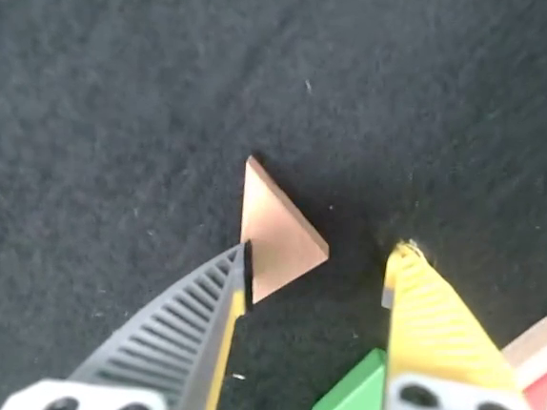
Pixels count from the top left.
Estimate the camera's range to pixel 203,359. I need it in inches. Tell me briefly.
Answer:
Depth: 3.4 inches.
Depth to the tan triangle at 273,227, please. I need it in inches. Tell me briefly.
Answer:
Approximately 4.6 inches.
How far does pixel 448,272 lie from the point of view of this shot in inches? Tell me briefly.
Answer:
Approximately 5.2 inches.
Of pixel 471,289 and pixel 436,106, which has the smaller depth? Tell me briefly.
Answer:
Pixel 436,106, it seems.
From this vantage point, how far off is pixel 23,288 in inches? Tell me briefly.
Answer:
Maybe 5.1 inches.
